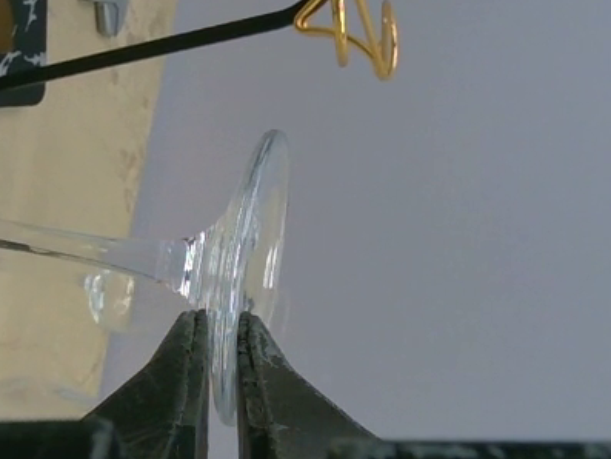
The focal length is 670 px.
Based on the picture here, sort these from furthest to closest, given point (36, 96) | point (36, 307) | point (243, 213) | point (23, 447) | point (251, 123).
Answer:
point (251, 123) > point (36, 307) > point (36, 96) > point (243, 213) > point (23, 447)

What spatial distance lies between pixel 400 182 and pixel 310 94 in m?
0.139

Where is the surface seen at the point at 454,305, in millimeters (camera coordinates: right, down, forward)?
(143, 74, 672)

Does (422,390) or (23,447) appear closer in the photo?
(23,447)

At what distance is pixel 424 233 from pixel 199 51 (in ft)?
1.080

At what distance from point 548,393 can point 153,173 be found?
0.465 metres

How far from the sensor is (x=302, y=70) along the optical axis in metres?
0.739

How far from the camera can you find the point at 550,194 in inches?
26.44

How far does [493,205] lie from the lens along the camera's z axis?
679 mm

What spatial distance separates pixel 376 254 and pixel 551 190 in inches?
7.04

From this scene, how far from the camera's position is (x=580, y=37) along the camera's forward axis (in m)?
0.689

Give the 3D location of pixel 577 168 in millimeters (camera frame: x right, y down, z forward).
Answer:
(259, -59, 671)

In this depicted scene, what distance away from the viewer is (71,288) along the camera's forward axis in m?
0.635

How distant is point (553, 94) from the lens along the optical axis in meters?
0.685

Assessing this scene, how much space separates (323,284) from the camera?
69.8 cm

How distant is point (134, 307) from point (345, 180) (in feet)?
0.889

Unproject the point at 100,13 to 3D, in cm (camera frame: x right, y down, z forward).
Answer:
(-19.1, -20.1, 59.8)

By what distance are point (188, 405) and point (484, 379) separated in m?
0.609

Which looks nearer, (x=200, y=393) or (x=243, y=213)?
(x=200, y=393)

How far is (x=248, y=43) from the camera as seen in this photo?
755 mm

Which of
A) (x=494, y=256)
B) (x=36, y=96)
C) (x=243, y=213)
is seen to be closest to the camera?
(x=243, y=213)

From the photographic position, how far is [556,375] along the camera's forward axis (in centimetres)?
64.7
